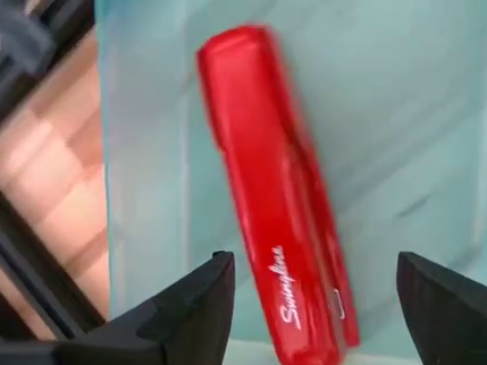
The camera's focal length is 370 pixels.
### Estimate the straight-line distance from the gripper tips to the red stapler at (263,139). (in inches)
2.9

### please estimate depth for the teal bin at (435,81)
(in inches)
7.7

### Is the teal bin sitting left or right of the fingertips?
right

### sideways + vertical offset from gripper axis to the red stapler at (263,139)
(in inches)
left 0.8, up 1.1

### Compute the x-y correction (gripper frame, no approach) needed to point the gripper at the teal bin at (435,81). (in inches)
right 2.7, up 2.1

